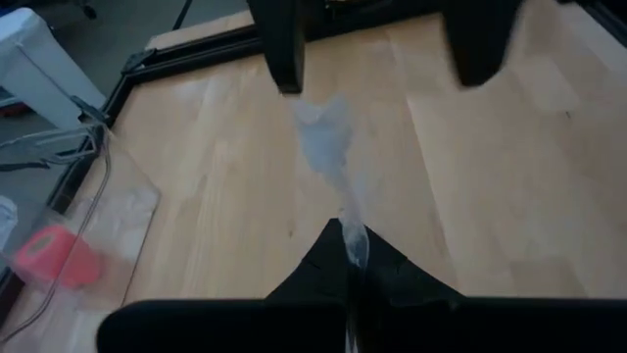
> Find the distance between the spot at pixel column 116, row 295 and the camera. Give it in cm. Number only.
33.1
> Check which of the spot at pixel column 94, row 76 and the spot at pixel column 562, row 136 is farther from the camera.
spot at pixel column 94, row 76
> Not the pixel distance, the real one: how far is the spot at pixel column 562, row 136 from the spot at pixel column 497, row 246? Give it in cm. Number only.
14.3
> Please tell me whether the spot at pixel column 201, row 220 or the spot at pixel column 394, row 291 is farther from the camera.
spot at pixel column 201, row 220
